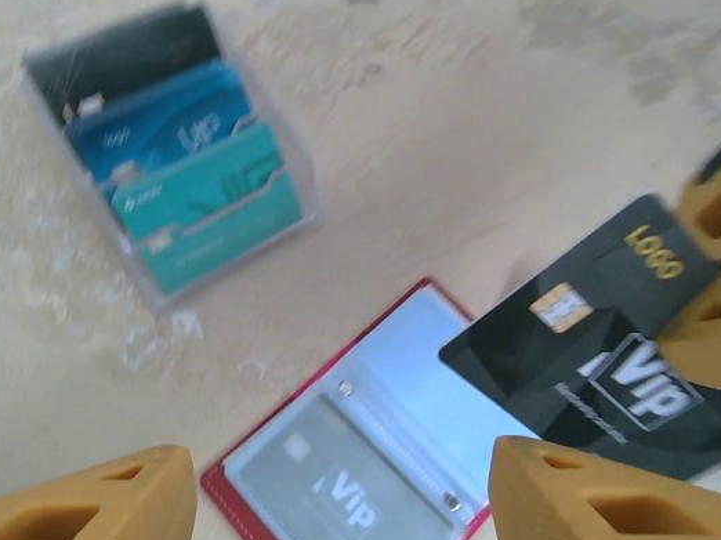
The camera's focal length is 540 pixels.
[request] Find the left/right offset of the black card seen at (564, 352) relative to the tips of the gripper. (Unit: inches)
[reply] right: 2.0 inches
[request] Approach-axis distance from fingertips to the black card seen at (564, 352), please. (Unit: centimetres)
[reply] 2.9 centimetres
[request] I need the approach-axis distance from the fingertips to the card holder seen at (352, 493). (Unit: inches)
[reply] 4.1 inches
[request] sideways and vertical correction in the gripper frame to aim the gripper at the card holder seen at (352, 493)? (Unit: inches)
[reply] right: 0.3 inches / down: 5.1 inches
